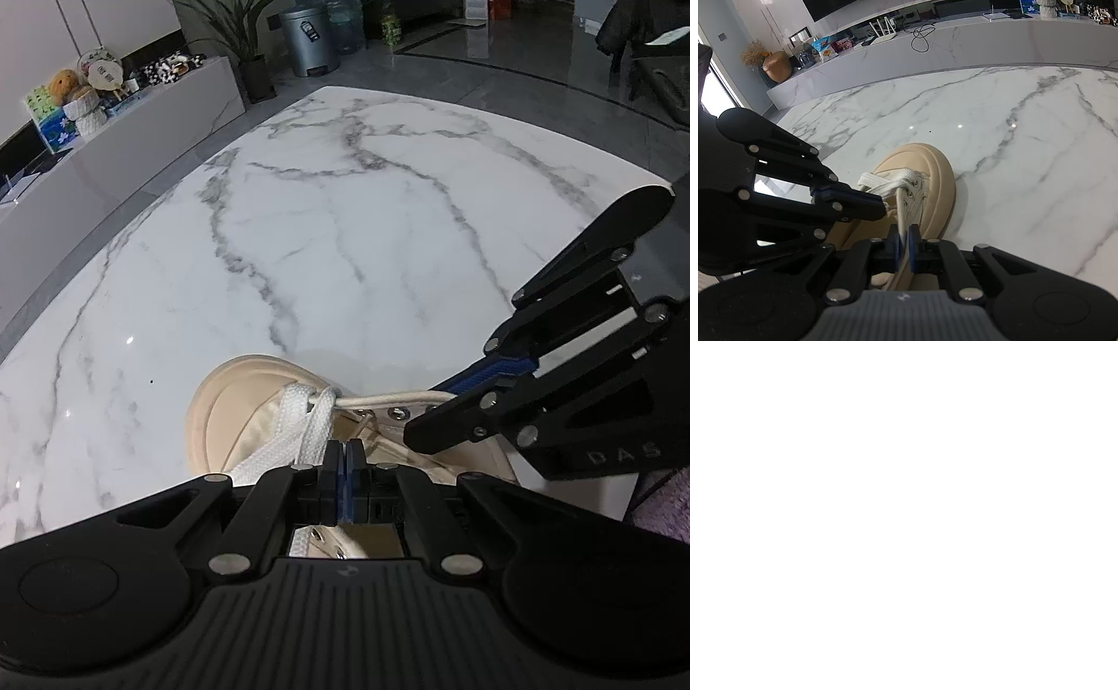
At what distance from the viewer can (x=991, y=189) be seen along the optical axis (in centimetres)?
25.3

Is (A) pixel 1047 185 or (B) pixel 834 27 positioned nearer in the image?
(A) pixel 1047 185

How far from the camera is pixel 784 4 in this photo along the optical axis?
1519mm

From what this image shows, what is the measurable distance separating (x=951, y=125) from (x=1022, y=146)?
12.3 centimetres

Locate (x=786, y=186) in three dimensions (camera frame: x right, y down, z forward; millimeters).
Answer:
(-245, 31, 412)

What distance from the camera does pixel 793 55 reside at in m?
2.01

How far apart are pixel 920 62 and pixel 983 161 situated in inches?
56.09

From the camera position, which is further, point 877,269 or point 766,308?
point 877,269

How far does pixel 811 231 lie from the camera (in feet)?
0.39

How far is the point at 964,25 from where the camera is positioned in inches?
47.12

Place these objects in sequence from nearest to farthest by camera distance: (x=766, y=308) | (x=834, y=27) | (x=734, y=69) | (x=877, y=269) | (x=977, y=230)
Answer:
(x=766, y=308) < (x=877, y=269) < (x=977, y=230) < (x=834, y=27) < (x=734, y=69)

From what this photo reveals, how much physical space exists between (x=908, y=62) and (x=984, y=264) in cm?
166.0

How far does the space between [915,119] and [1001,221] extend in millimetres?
250

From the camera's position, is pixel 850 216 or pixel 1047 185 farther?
pixel 1047 185

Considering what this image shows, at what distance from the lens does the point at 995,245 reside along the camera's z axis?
0.679 ft

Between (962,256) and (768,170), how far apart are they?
0.13 metres

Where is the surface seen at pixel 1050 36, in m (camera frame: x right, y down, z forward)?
(0.888, -0.842, 1.017)

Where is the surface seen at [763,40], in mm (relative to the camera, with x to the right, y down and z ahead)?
(-1673, -1533, 1906)

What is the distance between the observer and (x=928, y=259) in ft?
0.32

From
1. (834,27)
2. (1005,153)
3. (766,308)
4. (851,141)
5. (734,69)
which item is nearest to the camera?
(766,308)

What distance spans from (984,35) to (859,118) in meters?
1.19

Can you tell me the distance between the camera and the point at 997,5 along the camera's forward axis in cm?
123.5

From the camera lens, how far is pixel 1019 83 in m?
0.38
